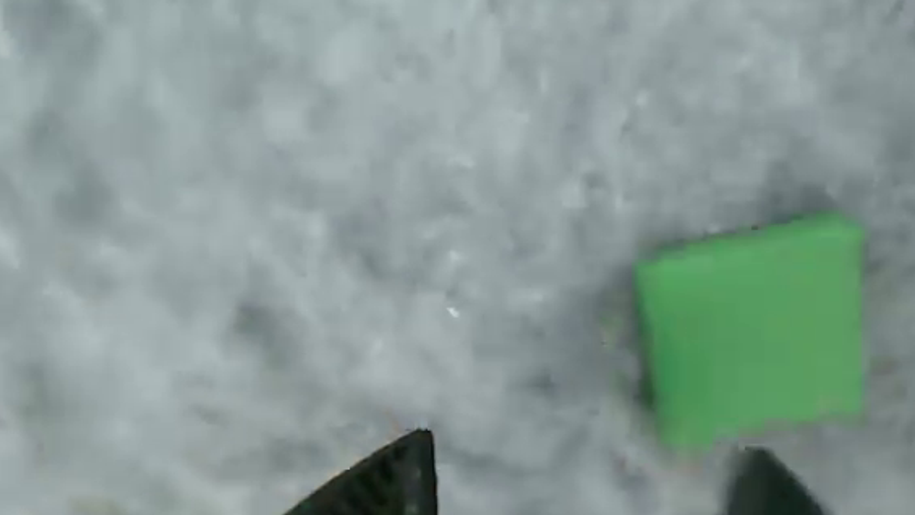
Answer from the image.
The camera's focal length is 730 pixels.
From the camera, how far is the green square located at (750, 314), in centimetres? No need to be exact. 13 cm.
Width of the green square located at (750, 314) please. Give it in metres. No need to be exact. 0.04 m or so.
